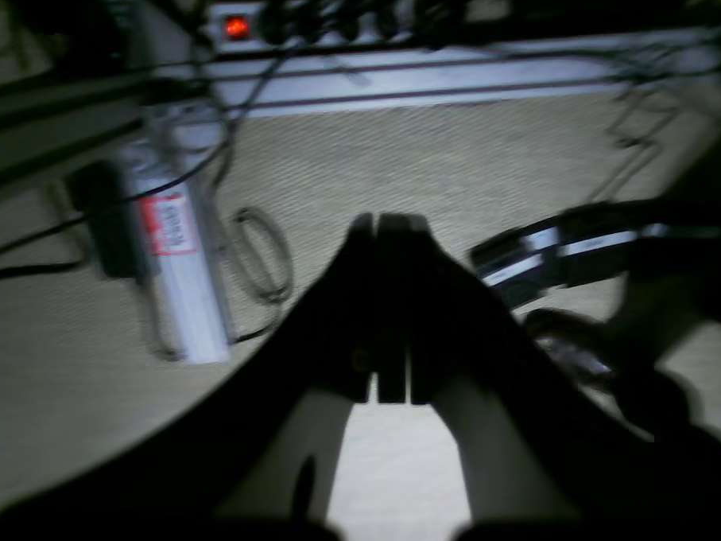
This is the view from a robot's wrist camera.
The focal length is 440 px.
distance the carpeted floor seen at (448,161) and the spot at pixel (252,49)
Report lengths in mm.
About 279 millimeters.
Is the carpeted floor seen at (448,161) farther from the camera than the spot at pixel (479,85)?
Yep.
depth from camera for the spot at pixel (409,430)
Report lengths in mm.
About 819 millimeters.
From the camera, how far is the spot at pixel (594,371) in mm?
About 687 millimeters.
How far from the camera would you say the spot at pixel (252,49) is in mm?
About 503 millimeters.
Check if the spot at pixel (98,313) is closer to camera than the spot at pixel (498,164).
Nope.
What's the distance from my viewpoint to the spot at pixel (79,93) in mm?
About 360 millimeters.
